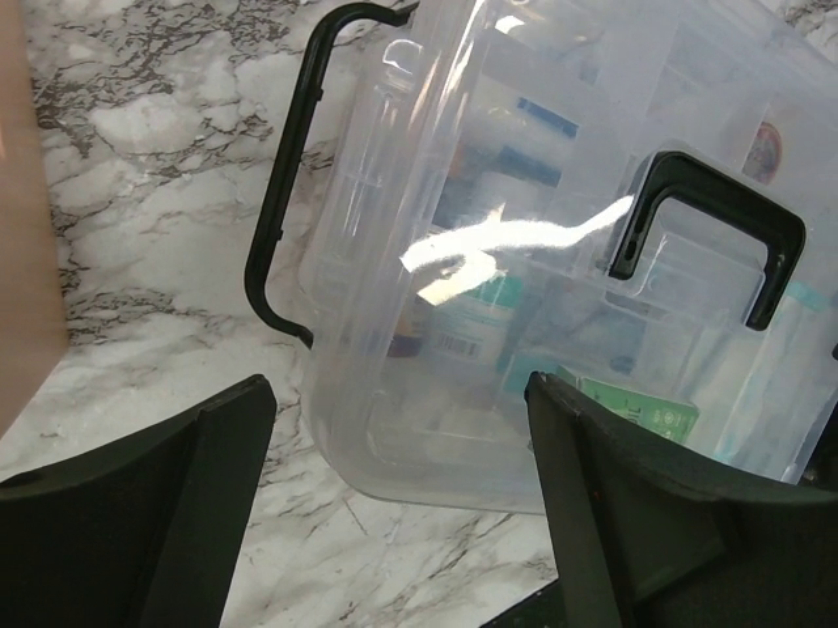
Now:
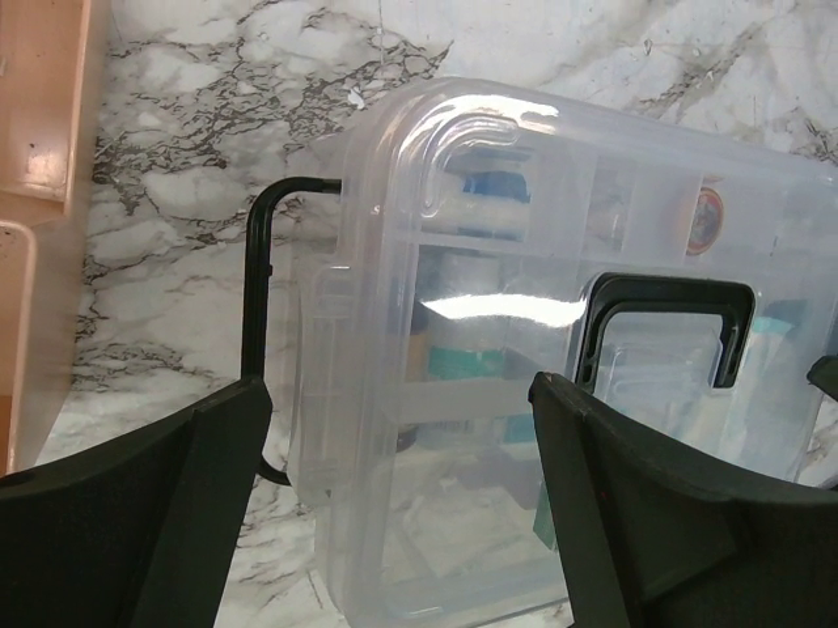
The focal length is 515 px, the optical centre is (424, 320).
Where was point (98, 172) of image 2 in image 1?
[42, 116]
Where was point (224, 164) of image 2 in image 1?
[170, 88]
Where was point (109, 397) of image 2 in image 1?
[109, 347]
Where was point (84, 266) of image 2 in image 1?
[52, 217]
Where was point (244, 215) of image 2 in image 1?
[203, 141]
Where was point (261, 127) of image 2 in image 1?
[200, 41]
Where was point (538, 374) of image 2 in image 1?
on the gripper
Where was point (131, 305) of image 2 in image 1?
[109, 252]
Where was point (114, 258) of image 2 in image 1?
[80, 205]
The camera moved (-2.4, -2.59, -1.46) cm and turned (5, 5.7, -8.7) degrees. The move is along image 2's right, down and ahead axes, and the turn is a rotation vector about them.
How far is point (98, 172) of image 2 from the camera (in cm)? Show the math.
In image 1: (42, 116)
Lens distortion: small
Without the rotation = (42, 116) rotated by (-5, -5.7, 8.7) degrees = (7, 92)
Parallax in x = 7 − 98 = -91 px
Pixels from centre = 7 − 424 = -417 px
Depth = (focal length × move right − pixels from centre × move ahead) / parallax = (515 × (-2.4) − (-417) × (-1.46)) / (-91) = (-1236 − 608.82) / (-91) = -1844.82 / (-91) = 20.3 cm
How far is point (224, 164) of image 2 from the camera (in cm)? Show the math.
In image 1: (170, 88)
Lens distortion: small
Without the rotation = (170, 88) rotated by (-5, -5.7, 8.7) degrees = (151, 90)
Parallax in y = 90 − 164 = -74 px
Pixels from centre = 90 − 320 = -230 px
Depth = (focal length × move down − pixels from centre × move ahead) / parallax = (515 × (-2.59) − (-230) × (-1.46)) / (-74) = (-1333.85 − 335.8) / (-74) = -1669.65 / (-74) = 22.6 cm
